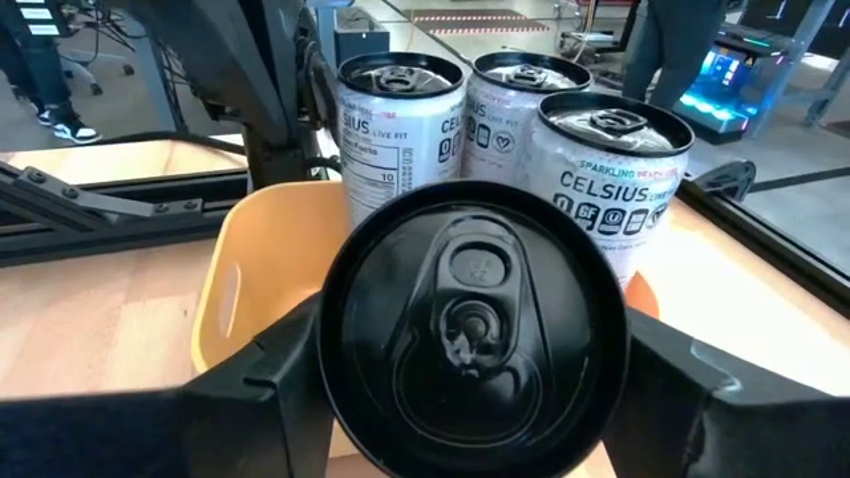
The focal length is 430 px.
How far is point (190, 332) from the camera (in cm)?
27.6
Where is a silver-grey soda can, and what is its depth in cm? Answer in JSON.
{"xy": [603, 163], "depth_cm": 14.2}
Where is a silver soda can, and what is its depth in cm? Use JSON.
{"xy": [518, 77], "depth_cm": 18.6}
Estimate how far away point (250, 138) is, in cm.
31.7
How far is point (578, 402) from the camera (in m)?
0.08
